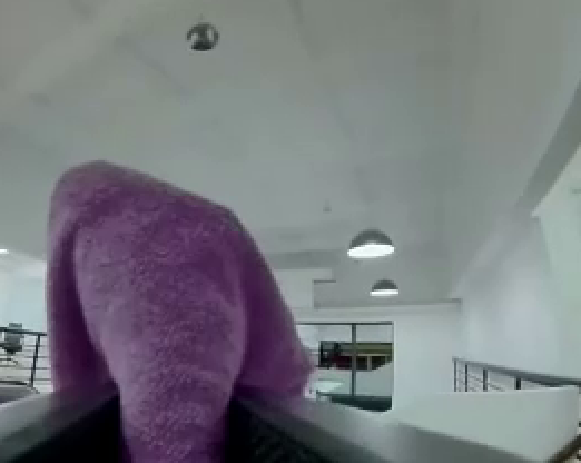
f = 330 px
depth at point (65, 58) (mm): 2319
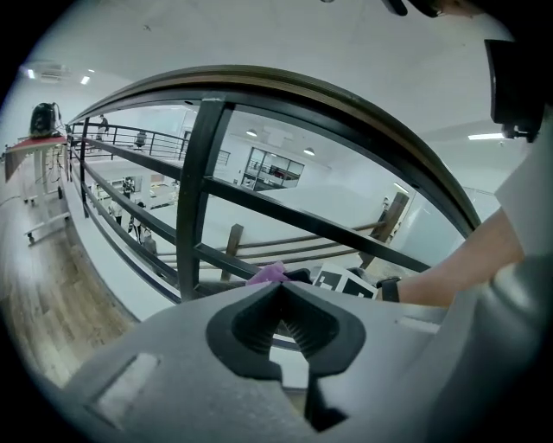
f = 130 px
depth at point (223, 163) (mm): 7197
